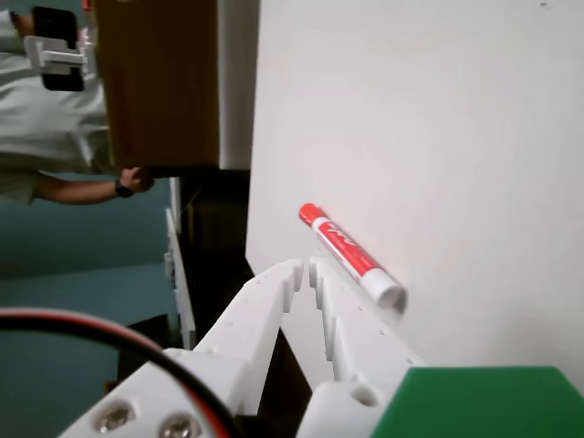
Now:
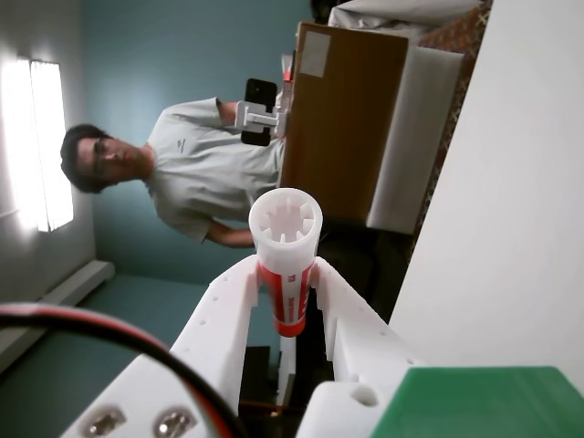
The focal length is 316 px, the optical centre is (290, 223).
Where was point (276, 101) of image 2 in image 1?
[79, 34]
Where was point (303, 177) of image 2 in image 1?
[134, 123]
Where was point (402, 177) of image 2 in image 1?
[243, 114]
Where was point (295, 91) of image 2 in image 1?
[98, 21]
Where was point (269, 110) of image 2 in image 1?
[72, 46]
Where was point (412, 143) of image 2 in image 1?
[245, 77]
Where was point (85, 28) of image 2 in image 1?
out of view
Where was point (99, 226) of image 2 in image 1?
out of view
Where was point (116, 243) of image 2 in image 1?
out of view
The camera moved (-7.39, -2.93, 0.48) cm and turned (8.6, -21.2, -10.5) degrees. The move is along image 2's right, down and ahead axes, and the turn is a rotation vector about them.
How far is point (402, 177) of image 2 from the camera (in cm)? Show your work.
Same point in image 1: (243, 114)
Lens distortion: small
With the camera's turn undone = (243, 114) rotated by (-8.6, 21.2, 10.5) degrees = (377, 167)
Parallax in x = 377 − 402 = -25 px
Pixels from centre = 377 − 290 = 87 px
Depth = (focal length × move right − pixels from centre × move ahead) ÷ parallax = (316 × (-7.39) − 87 × 0.48) ÷ (-25) = (-2335.24 − 41.76) ÷ (-25) = -2377 ÷ (-25) = 95.1 cm
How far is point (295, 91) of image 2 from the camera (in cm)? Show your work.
Same point in image 1: (98, 21)
Lens distortion: small
With the camera's turn undone = (98, 21) rotated by (-8.6, 21.2, 10.5) degrees = (269, 85)
Parallax in x = 269 − 295 = -26 px
Pixels from centre = 269 − 290 = -21 px
Depth = (focal length × move right − pixels from centre × move ahead) ÷ parallax = (316 × (-7.39) − (-21) × 0.48) ÷ (-26) = (-2335.24 − (-10.08)) ÷ (-26) = -2325.16 ÷ (-26) = 89.4 cm
